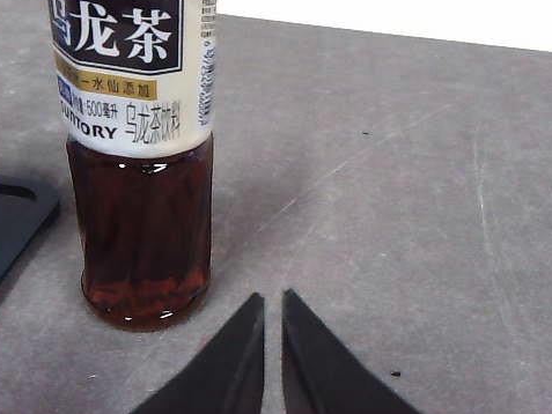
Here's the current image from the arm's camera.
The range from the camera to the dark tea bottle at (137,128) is 0.188 m.
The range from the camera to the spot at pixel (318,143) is 0.421 m.
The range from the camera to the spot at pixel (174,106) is 0.188 m.
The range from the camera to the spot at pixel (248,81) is 0.506 m.
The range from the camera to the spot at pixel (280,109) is 0.463 m.
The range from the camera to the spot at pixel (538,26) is 0.658 m.
